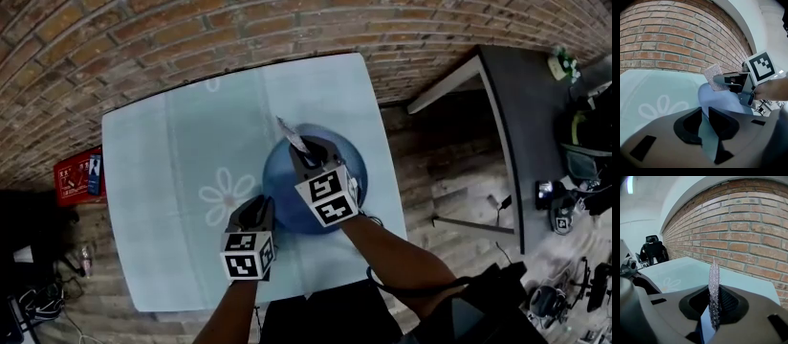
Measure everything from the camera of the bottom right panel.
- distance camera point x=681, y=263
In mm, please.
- It's 437 millimeters away.
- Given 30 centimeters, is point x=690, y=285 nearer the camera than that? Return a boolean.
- true
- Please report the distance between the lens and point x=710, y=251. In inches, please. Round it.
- Point x=710, y=251 sits about 15 inches away.
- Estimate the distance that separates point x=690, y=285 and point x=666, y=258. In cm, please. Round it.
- About 180 centimeters.
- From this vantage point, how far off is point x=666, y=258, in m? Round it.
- About 1.58 meters.
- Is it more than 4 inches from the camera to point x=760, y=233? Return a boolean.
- true
